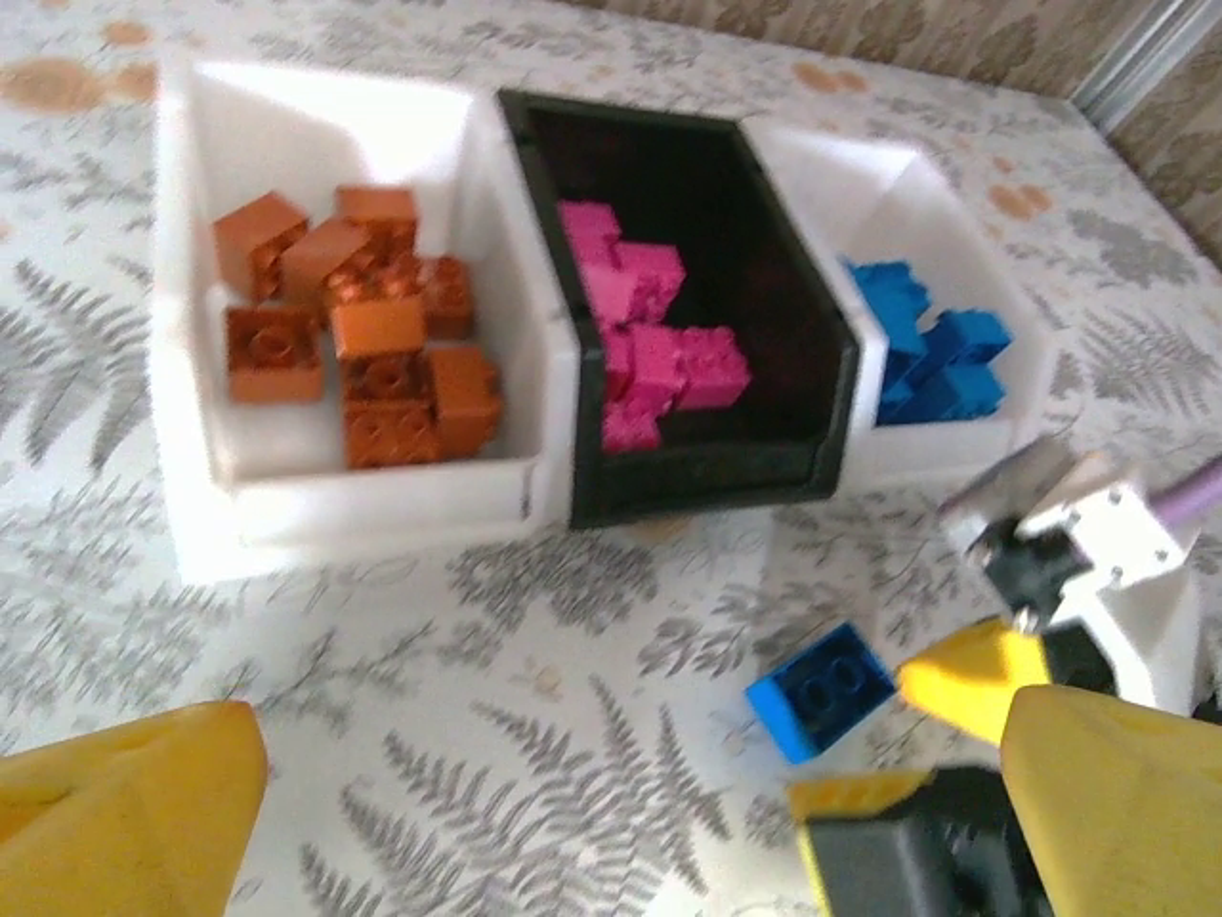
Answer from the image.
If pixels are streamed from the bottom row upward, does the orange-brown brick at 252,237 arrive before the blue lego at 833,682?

no

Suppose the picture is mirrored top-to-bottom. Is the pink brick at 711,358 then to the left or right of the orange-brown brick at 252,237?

right

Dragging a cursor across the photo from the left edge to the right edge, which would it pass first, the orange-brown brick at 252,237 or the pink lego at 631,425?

the orange-brown brick

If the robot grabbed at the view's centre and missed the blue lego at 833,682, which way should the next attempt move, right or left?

right

